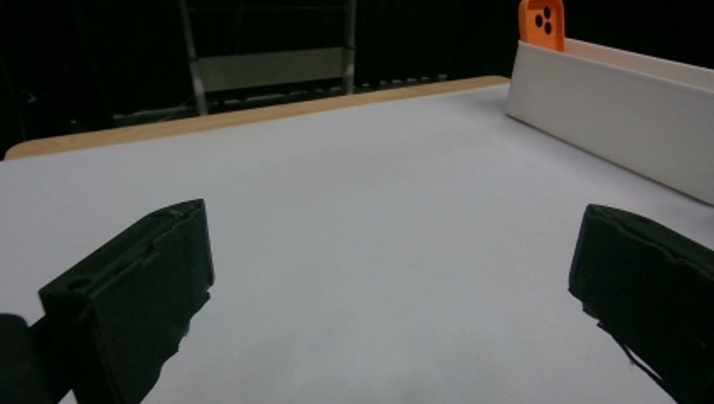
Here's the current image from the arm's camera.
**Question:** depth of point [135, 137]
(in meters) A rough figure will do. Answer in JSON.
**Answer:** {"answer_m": 0.42}

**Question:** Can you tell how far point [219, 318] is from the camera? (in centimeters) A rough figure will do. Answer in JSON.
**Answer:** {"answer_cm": 21}

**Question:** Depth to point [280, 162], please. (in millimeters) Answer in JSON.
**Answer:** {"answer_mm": 359}

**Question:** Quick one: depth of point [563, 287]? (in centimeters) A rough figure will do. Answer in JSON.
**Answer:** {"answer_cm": 24}

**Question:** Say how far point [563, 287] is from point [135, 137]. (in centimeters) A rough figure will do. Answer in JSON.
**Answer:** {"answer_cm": 45}

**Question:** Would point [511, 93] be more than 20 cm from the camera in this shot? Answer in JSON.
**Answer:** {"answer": true}

